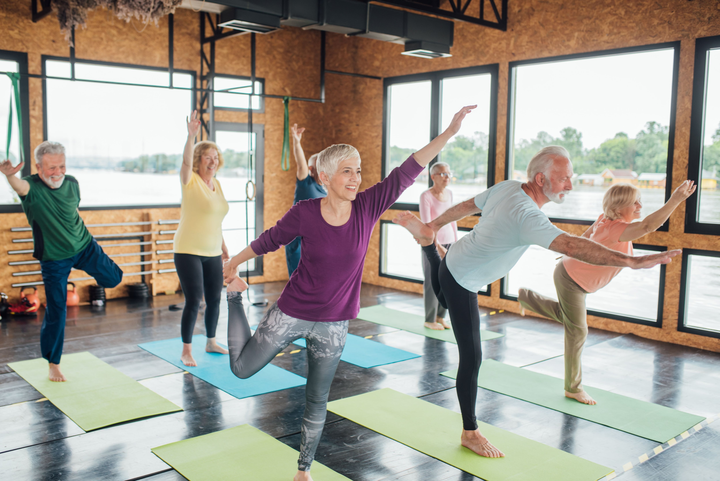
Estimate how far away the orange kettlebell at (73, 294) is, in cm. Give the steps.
Endpoints: (71, 282), (70, 306)
Actual size ≈ 24.5 cm
Size in the image = √((71 − 70)² + (306 − 282)²) = 24 px
Focal length ≈ 580 px
Distance = focal length × actual size ÷ size in the image = 580 × 24.5 ÷ 24 = 592.1 cm
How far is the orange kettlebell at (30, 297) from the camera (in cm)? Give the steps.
Endpoints: (27, 286), (34, 312)
Actual size ≈ 25.7 cm
Size in the image = √((34 − 27)² + (312 − 286)²) = 27 px
Distance = focal length × actual size ÷ size in the image = 580 × 25.7 ÷ 27 = 552.1 cm
